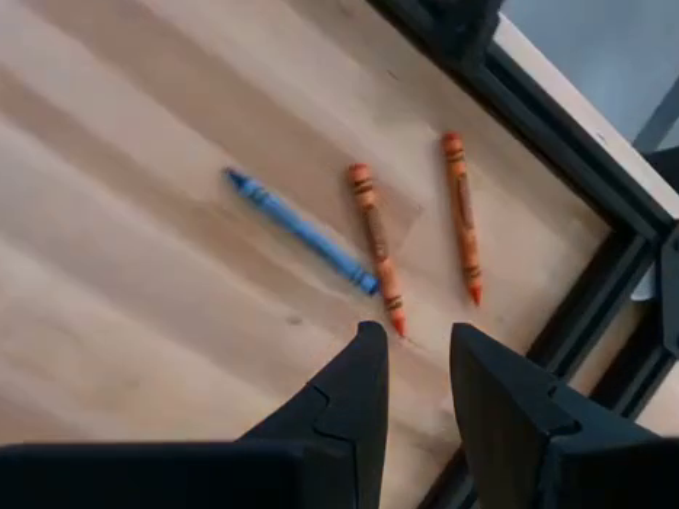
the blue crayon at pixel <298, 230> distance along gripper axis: 11.9 cm.
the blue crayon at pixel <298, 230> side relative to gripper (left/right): Left.
